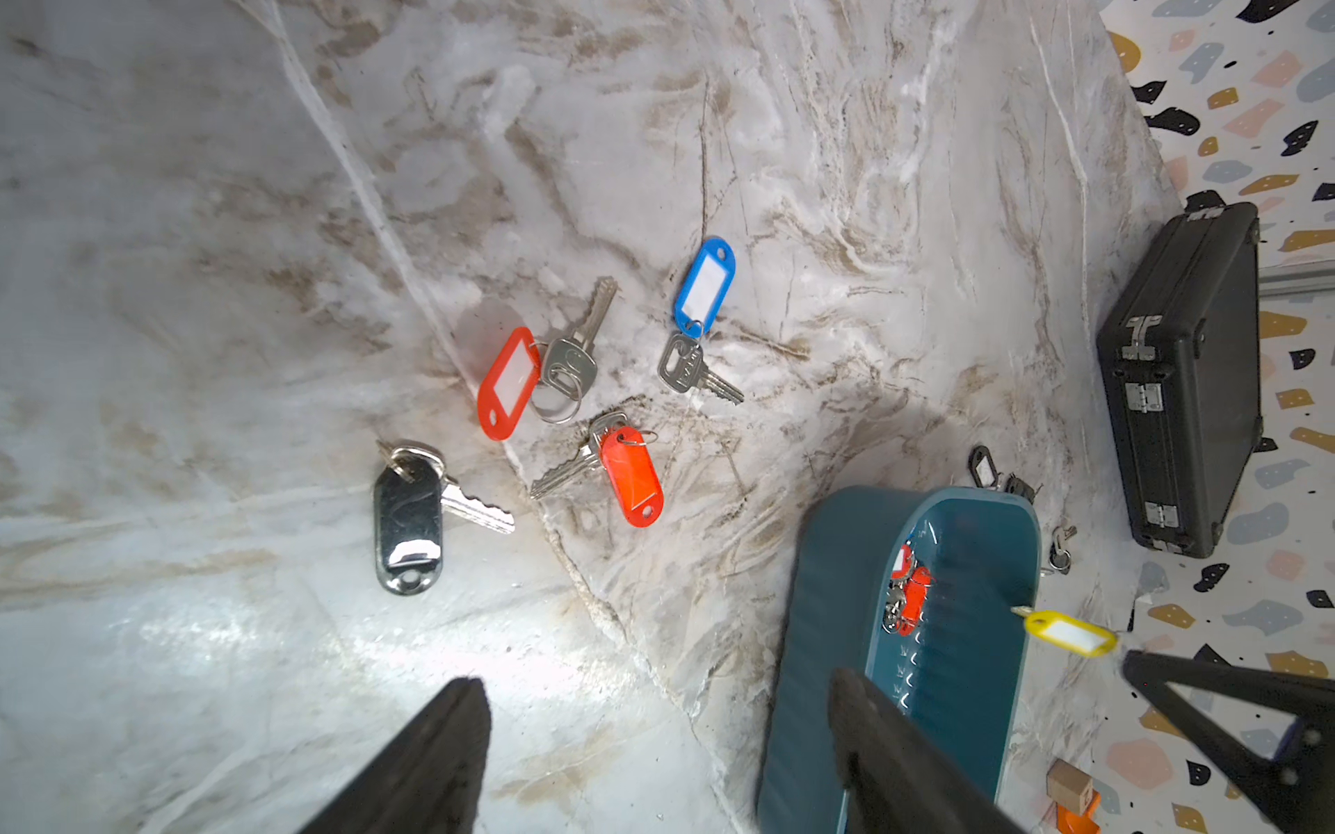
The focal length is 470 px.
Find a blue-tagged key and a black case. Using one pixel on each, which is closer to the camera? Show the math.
Blue-tagged key: at (716, 265), depth ≈ 22.5 cm
Black case: at (1179, 337), depth ≈ 40.5 cm
Comparison: 22.5 < 40.5
Closer to the camera: blue-tagged key
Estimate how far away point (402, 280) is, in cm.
16.5
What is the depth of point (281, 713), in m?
0.161
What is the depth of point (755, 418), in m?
0.251
